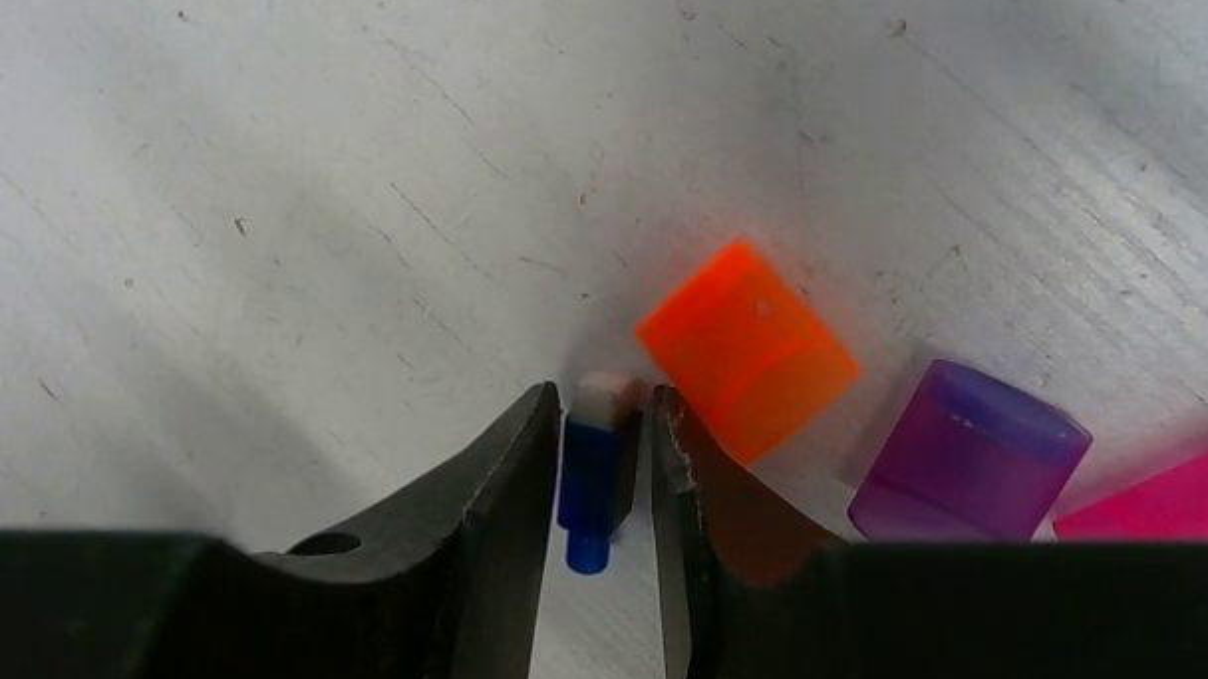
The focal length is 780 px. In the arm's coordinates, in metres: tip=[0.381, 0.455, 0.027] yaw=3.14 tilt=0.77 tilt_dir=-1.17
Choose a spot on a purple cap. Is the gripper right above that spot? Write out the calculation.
Purple cap: pixel (968, 451)
Where the gripper would land: (603, 405)
Gap right in the picture ≈ 0.064 m
Gap up in the picture ≈ 0.002 m
Picture right, in the arm's axes = (cos(yaw), sin(yaw)) = (cos(3.14), sin(3.14)) = (-1.000, 0.002)
Picture up, in the arm's axes = (-sin(yaw), cos(yaw)) = (-0.002, -1.000)
Move = gap right × picture right + gap up × picture up = 0.064 × (-1.000, 0.002) + 0.002 × (-0.002, -1.000) = (-0.064, -0.002) m
Target = tip + move = (0.381, 0.455) + (-0.064, -0.002) = (0.317, 0.453) m
Length of the move = √((-0.064)² + (-0.002)²) = 0.064 m
Lined up (within 0.02 m)? 0.064 ≥ 0.02, so no
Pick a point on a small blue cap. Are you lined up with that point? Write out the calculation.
Small blue cap: pixel (591, 471)
Where the gripper would land: (603, 405)
Gap right in the picture ≈ 0.000 m
Gap up in the picture ≈ -0.011 m
Picture right, in the arm's axes = (cos(yaw), sin(yaw)) = (cos(3.14), sin(3.14)) = (-1.000, 0.002)
Picture up, in the arm's axes = (-sin(yaw), cos(yaw)) = (-0.002, -1.000)
Move = gap right × picture right + gap up × picture up = 0.000 × (-1.000, 0.002) + (-0.011) × (-0.002, -1.000) = (0.000, 0.011) m
Target = tip + move = (0.381, 0.455) + (0.000, 0.011) = (0.381, 0.466) m
Length of the move = √(0.000² + 0.011²) = 0.011 m
Lined up (within 0.02 m)? 0.011 < 0.02, so yes
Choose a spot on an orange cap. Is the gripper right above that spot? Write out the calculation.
Orange cap: pixel (746, 348)
Where the gripper would land: (603, 405)
Gap right in the picture ≈ 0.028 m
Gap up in the picture ≈ 0.015 m
Picture right, in the arm's axes = (cos(yaw), sin(yaw)) = (cos(3.14), sin(3.14)) = (-1.000, 0.002)
Picture up, in the arm's axes = (-sin(yaw), cos(yaw)) = (-0.002, -1.000)
Move = gap right × picture right + gap up × picture up = 0.028 × (-1.000, 0.002) + 0.015 × (-0.002, -1.000) = (-0.028, -0.015) m
Target = tip + move = (0.381, 0.455) + (-0.028, -0.015) = (0.353, 0.440) m
Length of the move = √((-0.028)² + (-0.015)²) = 0.032 m
Lined up (within 0.02 m)? 0.032 ≥ 0.02, so no
